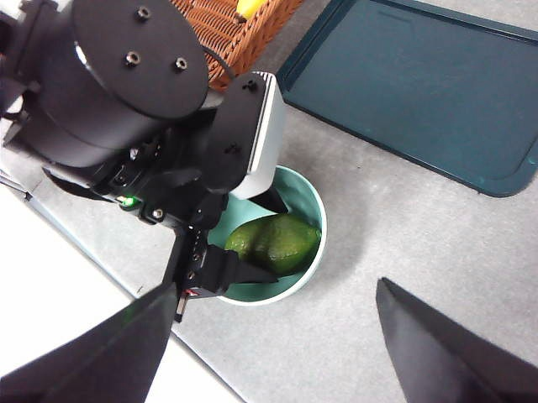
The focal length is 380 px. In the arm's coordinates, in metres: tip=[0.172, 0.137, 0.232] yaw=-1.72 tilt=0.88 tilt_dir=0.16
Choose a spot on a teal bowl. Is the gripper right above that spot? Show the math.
Teal bowl: at (301, 199)
Where the gripper would land: (364, 347)
Offset right in the image ≈ -0.039 m
Offset up in the image ≈ 0.120 m
Image right, in the arm's axes = (cos(yaw), sin(yaw)) = (cos(-1.72), sin(-1.72)) = (-0.149, -0.989)
Image up, in the arm's axes = (-sin(yaw), cos(yaw)) = (0.989, -0.149)
Move = offset right × image right + offset up × image up = -0.039 × (-0.149, -0.989) + 0.120 × (0.989, -0.149) = (0.124, 0.021) m
New position = tip + move = (0.172, 0.137) + (0.124, 0.021) = (0.296, 0.158) m
Length of the move = √(0.124² + 0.021²) = 0.126 m
Lined up (within 0.02 m)? 0.126 ≥ 0.02, so no
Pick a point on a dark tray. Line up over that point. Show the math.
Dark tray: at (432, 83)
Where the gripper would land: (364, 347)
Offset right in the image ≈ 0.087 m
Offset up in the image ≈ 0.237 m
Image right, in the arm's axes = (cos(yaw), sin(yaw)) = (cos(-1.72), sin(-1.72)) = (-0.149, -0.989)
Image up, in the arm's axes = (-sin(yaw), cos(yaw)) = (0.989, -0.149)
Move = offset right × image right + offset up × image up = 0.087 × (-0.149, -0.989) + 0.237 × (0.989, -0.149) = (0.221, -0.121) m
New position = tip + move = (0.172, 0.137) + (0.221, -0.121) = (0.393, 0.016) m
Length of the move = √(0.221² + (-0.121)²) = 0.252 m
Lined up to begin with (within 0.02 m)? 0.252 ≥ 0.02, so no
